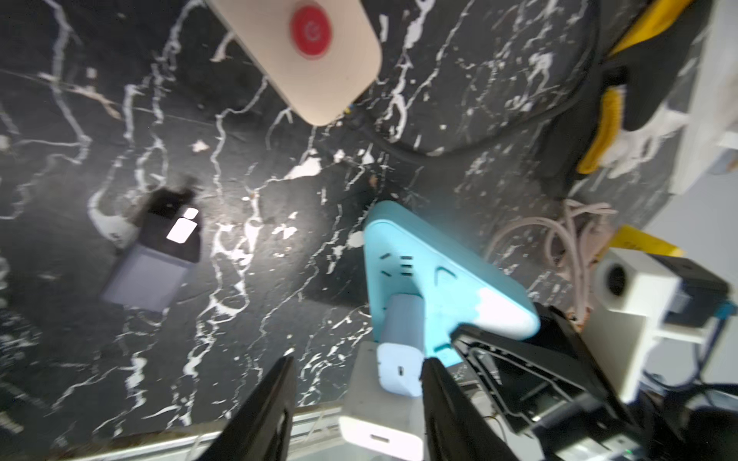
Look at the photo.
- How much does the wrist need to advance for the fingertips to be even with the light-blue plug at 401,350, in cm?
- around 3.8 cm
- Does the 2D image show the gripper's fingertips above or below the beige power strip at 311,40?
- below
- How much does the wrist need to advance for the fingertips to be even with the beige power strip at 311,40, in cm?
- around 5.6 cm
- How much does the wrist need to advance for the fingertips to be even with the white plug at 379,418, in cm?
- around 2.8 cm
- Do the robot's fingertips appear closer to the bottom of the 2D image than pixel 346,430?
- no
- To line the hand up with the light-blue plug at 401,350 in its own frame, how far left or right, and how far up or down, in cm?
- 2.3 cm right, 3.8 cm down
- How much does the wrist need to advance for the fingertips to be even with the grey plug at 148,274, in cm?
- around 3.5 cm
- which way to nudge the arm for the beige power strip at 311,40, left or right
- left
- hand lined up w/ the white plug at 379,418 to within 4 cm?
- no
